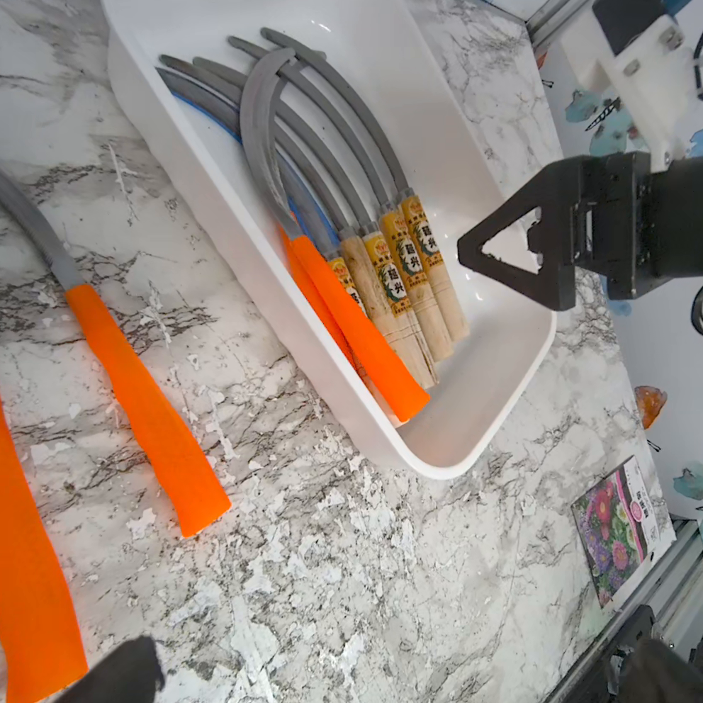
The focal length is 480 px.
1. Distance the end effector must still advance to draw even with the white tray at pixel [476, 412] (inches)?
10.8 in
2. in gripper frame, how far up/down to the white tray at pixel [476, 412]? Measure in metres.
Down: 0.101 m
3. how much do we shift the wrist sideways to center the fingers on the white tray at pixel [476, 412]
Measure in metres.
Right: 0.077 m
